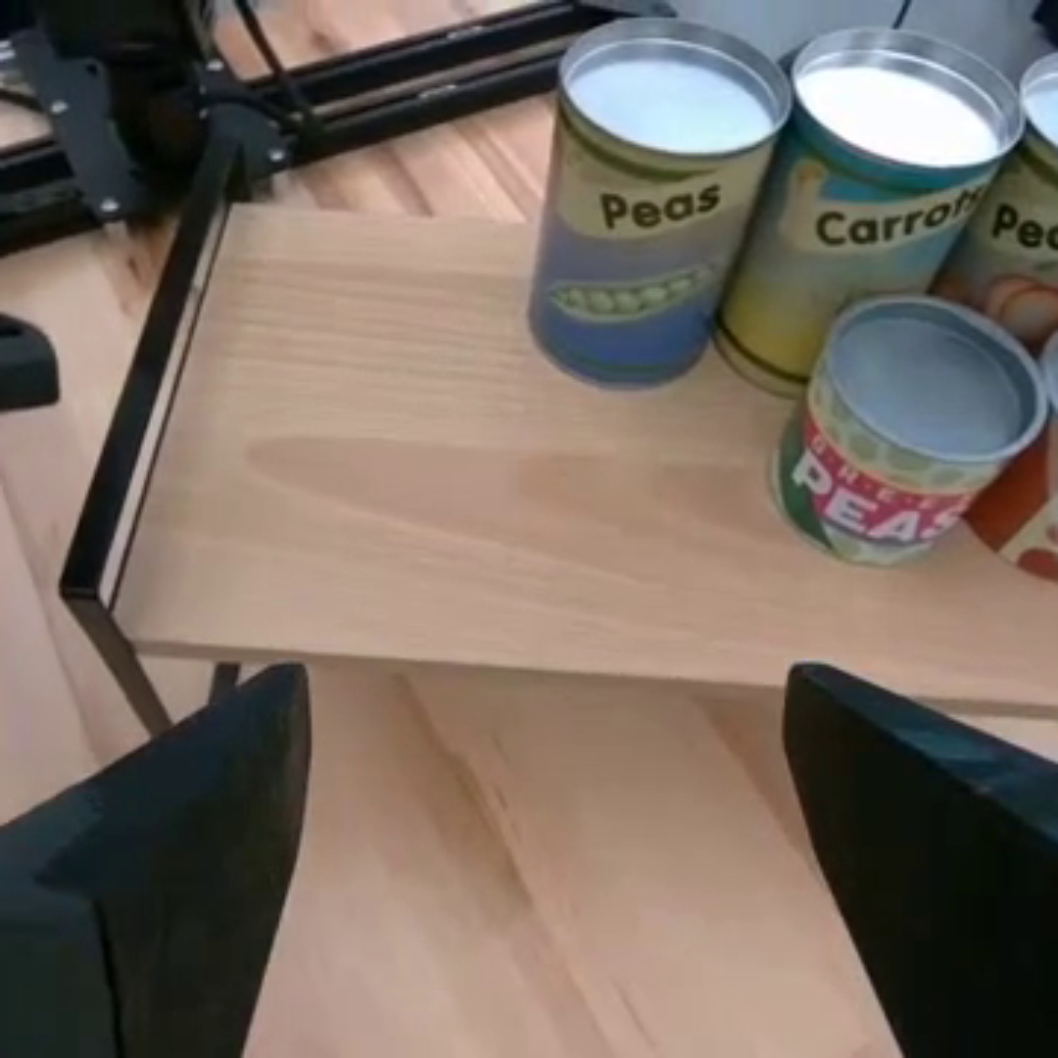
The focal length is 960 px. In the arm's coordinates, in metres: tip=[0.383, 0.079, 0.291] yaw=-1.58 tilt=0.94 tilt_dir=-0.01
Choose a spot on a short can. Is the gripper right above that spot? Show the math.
Short can: at (927, 398)
Spot straight below the gripper: (497, 1016)
Error right in the image ~ 0.125 m
Error up in the image ~ 0.142 m
Image right, in the arm's axes = (cos(yaw), sin(yaw)) = (cos(-1.58), sin(-1.58)) = (-0.009, -1.000)
Image up, in the arm's axes = (-sin(yaw), cos(yaw)) = (1.000, -0.009)
Move = error right * image right + error up * image up = 0.125 * (-0.009, -1.000) + 0.142 * (1.000, -0.009) = (0.141, -0.126) m
Goal = tip + move = (0.383, 0.079) + (0.141, -0.126) = (0.524, -0.047) m
Length of the move = sqrt(0.141**2 + (-0.126)**2) = 0.189 m
Lined up (within 0.02 m)? 0.189 >= 0.02, so no
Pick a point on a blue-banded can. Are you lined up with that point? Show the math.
Blue-banded can: at (671, 92)
Spot straight below the gripper: (497, 1016)
Error right in the image ~ 0.050 m
Error up in the image ~ 0.224 m
Image right, in the arm's axes = (cos(yaw), sin(yaw)) = (cos(-1.58), sin(-1.58)) = (-0.009, -1.000)
Image up, in the arm's axes = (-sin(yaw), cos(yaw)) = (1.000, -0.009)
Move = error right * image right + error up * image up = 0.050 * (-0.009, -1.000) + 0.224 * (1.000, -0.009) = (0.224, -0.052) m
Goal = tip + move = (0.383, 0.079) + (0.224, -0.052) = (0.607, 0.027) m
Length of the move = sqrt(0.224**2 + (-0.052)**2) = 0.230 m
Lined up (within 0.02 m)? 0.230 >= 0.02, so no
